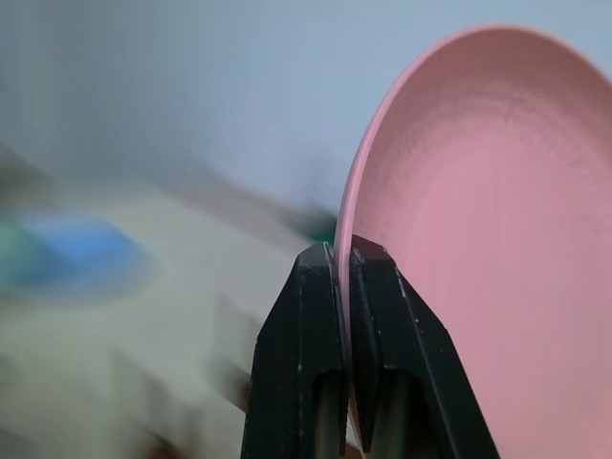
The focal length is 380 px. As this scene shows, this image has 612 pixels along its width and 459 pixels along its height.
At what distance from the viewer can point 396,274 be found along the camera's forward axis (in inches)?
2.87

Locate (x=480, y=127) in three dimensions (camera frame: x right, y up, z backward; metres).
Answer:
(0.067, 0.038, -0.141)

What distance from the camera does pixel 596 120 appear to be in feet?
0.52

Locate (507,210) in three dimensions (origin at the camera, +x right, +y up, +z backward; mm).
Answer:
(79, 7, -143)

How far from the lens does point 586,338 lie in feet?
0.48

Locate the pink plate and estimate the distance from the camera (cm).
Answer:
[478, 239], 13.5 cm

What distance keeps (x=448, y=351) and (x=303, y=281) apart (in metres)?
0.03

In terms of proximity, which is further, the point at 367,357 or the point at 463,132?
the point at 463,132

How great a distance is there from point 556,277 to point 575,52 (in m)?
0.09

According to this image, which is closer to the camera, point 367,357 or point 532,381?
point 367,357

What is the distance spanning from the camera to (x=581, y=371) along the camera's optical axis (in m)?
0.14

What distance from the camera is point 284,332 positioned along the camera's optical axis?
0.07m

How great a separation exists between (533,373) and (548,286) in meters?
0.03

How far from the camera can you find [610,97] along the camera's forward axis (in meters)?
0.15

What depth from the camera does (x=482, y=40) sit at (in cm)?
12.0

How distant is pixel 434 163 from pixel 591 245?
8.9cm

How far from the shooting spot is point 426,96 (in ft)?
0.39

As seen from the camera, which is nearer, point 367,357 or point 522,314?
point 367,357
